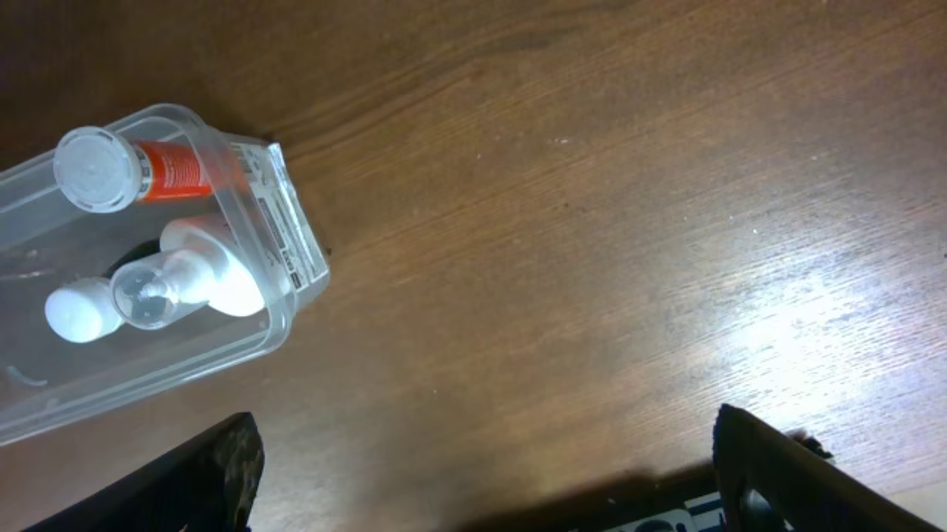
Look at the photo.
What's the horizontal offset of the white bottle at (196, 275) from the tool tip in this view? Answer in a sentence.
To be in line with the white bottle at (196, 275), the fingertips should slide 126 millimeters to the left.

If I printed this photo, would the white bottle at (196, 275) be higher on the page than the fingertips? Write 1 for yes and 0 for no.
1.

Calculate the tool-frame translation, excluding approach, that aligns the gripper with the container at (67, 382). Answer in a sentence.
To center the container at (67, 382) on the tool axis, the gripper moves 326 millimeters to the left and 174 millimeters down.

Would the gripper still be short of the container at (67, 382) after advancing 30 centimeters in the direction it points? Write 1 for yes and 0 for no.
0

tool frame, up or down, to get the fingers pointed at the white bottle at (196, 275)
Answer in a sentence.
In gripper coordinates, the vertical direction toward the white bottle at (196, 275) is down.

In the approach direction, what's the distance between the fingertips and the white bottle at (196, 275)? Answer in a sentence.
For the fingertips to be even with the white bottle at (196, 275), the arm must advance 125 millimeters.

